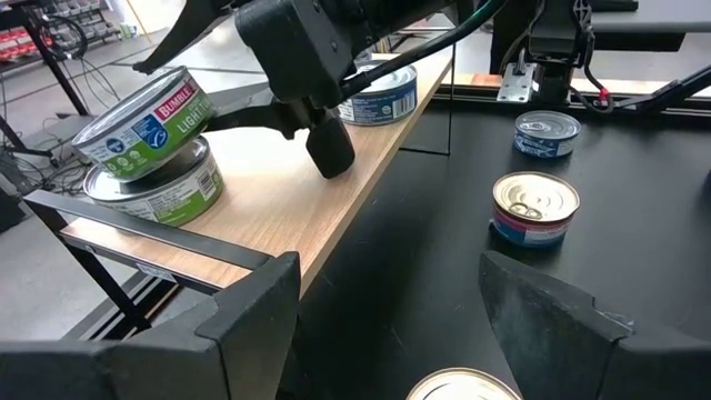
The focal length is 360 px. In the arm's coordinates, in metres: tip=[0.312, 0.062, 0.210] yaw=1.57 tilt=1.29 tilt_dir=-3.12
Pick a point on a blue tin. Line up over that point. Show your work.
Blue tin: pixel (382, 95)
Spot straight below the gripper: below the image
Error right in the image ≈ 0.009 m
Error up in the image ≈ 0.230 m
Image right, in the arm's axes = (cos(yaw), sin(yaw)) = (cos(1.57), sin(1.57)) = (0.001, 1.000)
Image up, in the arm's axes = (-sin(yaw), cos(yaw)) = (-1.000, 0.001)
Move = error right × image right + error up × image up = 0.009 × (0.001, 1.000) + 0.230 × (-1.000, 0.001) = (-0.230, 0.009) m
Target = tip + move = (0.312, 0.062) + (-0.230, 0.009) = (0.082, 0.071) m
Distance to move = √((-0.230)² + 0.009²) = 0.230 m
Lined up to begin with (within 0.02 m)? 0.230 ≥ 0.02, so no
